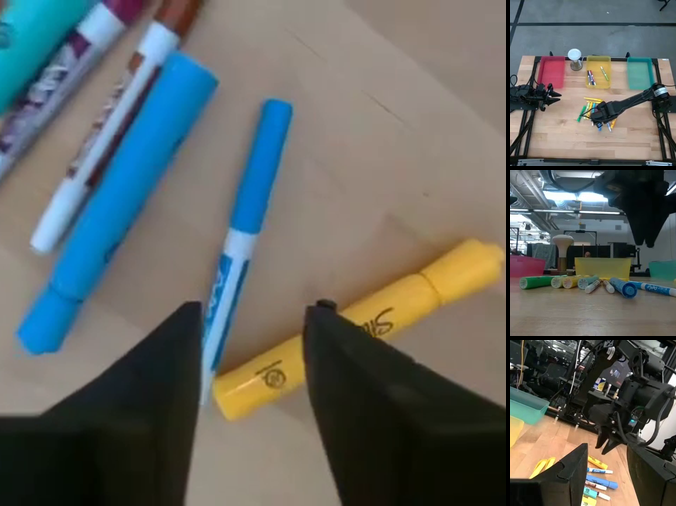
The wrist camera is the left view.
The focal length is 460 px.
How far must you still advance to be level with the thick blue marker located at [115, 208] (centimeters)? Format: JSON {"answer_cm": 6.1}
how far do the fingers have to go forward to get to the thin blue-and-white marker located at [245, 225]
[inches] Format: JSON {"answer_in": 2.6}
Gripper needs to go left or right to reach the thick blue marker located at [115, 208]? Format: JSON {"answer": "left"}
